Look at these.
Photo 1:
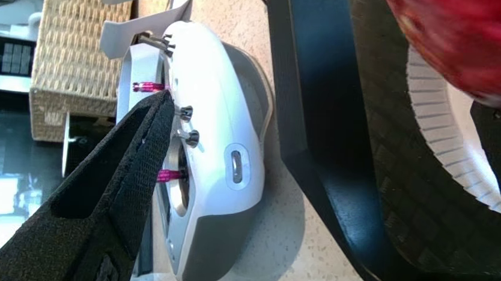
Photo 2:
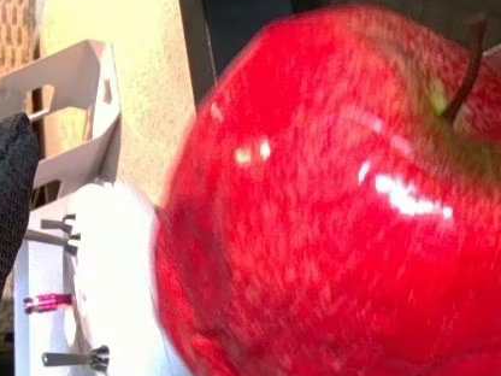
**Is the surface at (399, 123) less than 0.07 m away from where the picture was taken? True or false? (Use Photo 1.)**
false

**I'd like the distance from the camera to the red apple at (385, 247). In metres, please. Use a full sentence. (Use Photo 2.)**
The z-distance from the camera to the red apple at (385, 247) is 0.097 m.

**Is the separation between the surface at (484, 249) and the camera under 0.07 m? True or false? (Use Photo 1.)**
false

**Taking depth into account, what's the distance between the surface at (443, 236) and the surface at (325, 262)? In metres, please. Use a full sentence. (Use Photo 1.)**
The actual distance between the surface at (443, 236) and the surface at (325, 262) is close to 0.082 m.

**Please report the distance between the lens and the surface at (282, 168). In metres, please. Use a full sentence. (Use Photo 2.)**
The surface at (282, 168) lies at roughly 0.104 m from the camera.

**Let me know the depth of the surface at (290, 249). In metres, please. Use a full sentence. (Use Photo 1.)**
In camera coordinates, the surface at (290, 249) has a depth of 0.241 m.

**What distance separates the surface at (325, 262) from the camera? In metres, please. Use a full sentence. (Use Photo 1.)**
The camera sees the surface at (325, 262) at a depth of 0.210 m.

